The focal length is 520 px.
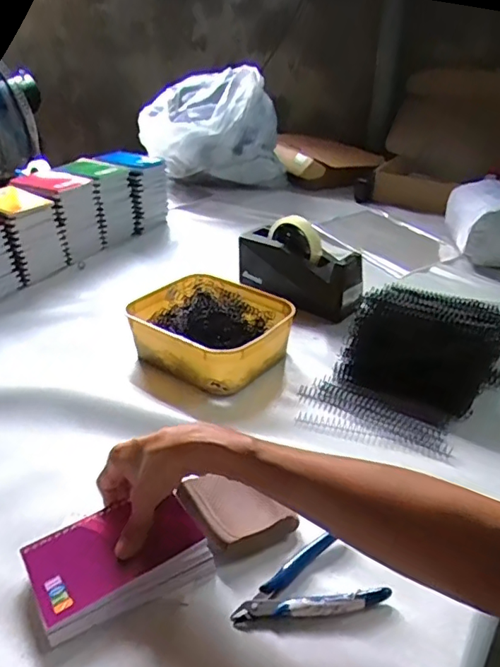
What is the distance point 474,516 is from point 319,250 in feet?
1.79

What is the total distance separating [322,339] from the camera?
0.73 meters

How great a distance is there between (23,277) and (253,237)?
0.40m

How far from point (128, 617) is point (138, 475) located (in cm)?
10.4

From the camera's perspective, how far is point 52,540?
1.402ft

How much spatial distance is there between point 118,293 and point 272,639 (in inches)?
27.91

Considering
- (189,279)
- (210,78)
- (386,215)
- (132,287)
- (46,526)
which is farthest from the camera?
(210,78)

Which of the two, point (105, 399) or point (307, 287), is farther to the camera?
point (307, 287)

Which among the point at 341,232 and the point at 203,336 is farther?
the point at 341,232

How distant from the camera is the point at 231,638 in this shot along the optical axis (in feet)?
1.24

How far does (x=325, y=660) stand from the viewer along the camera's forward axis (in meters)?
0.36

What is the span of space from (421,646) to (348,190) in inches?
45.57

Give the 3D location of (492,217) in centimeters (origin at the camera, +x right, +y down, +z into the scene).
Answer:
(42.9, -20.4, 91.3)

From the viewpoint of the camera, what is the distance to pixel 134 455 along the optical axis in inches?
16.23

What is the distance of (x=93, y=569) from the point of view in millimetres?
402

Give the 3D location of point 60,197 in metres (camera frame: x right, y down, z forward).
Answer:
(-0.337, -0.242, 0.918)

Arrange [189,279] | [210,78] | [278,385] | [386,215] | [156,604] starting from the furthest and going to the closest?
[210,78] > [386,215] > [189,279] > [278,385] > [156,604]

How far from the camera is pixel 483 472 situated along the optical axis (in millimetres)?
520

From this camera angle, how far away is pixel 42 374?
651 millimetres

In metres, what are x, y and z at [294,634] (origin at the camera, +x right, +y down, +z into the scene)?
(0.033, 0.221, 0.379)

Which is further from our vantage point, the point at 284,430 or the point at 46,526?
the point at 284,430

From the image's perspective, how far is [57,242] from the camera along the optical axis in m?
0.93

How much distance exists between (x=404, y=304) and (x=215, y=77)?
978 mm
